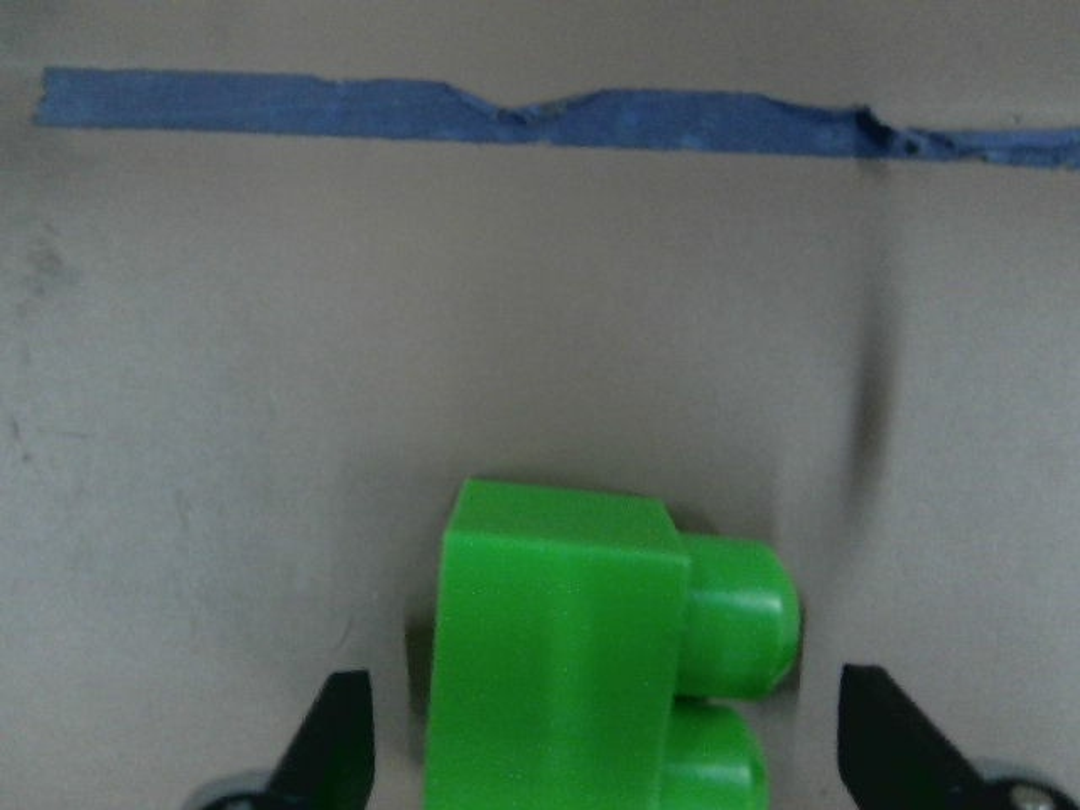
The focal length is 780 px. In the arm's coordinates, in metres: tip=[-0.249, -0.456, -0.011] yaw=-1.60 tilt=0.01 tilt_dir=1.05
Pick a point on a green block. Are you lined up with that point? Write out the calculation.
Green block: pixel (583, 608)
Where the gripper would land: (601, 687)
Error right in the image ≈ -0.005 m
Error up in the image ≈ 0.032 m
Image right, in the arm's axes = (cos(yaw), sin(yaw)) = (cos(-1.60), sin(-1.60)) = (-0.029, -1.000)
Image up, in the arm's axes = (-sin(yaw), cos(yaw)) = (1.000, -0.029)
Move = error right · image right + error up · image up = -0.005 · (-0.029, -1.000) + 0.032 · (1.000, -0.029) = (0.032, 0.004) m
New position = tip + move = (-0.249, -0.456) + (0.032, 0.004) = (-0.217, -0.452) m
Length of the move = √(0.032² + 0.004²) = 0.032 m
Lined up (within 0.02 m)? 0.032 ≥ 0.02, so no
